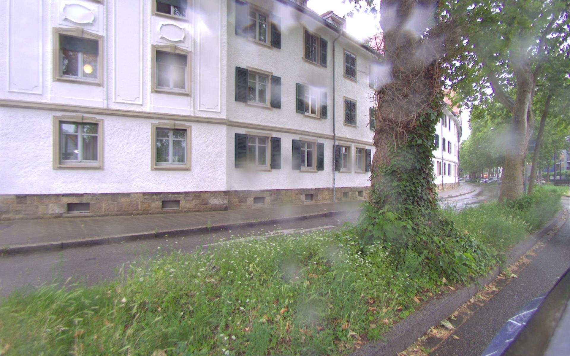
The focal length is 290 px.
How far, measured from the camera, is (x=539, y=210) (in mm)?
8226

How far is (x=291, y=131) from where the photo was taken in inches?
604

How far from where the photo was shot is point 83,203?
424 inches

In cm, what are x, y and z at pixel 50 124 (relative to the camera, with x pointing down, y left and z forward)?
(-167, 804, 1029)

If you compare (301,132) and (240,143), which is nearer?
(240,143)

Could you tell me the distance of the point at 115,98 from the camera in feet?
36.4

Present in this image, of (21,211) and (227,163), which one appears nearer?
(21,211)

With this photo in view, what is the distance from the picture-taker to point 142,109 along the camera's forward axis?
11.5 m

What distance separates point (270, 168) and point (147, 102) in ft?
19.9

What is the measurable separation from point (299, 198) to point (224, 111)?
233 inches

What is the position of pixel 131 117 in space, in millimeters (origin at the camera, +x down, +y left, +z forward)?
(-2094, 5736, 11315)

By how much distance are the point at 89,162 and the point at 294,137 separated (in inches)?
362

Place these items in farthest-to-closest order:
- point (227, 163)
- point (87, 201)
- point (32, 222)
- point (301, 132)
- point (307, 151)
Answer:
point (307, 151)
point (301, 132)
point (227, 163)
point (87, 201)
point (32, 222)

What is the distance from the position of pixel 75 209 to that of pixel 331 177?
12.6 metres

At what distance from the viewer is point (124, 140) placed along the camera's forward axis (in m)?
11.2

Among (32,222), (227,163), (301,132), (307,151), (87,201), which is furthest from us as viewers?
(307,151)

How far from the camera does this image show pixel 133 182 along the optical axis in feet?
37.3

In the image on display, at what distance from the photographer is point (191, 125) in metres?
12.2

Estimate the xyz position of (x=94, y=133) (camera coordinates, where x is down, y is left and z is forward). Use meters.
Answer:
(-1.49, 6.98, 11.03)

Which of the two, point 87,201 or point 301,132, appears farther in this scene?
point 301,132

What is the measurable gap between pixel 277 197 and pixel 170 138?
18.5 ft

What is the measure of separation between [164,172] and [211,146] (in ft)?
7.14

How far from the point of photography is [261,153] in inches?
587
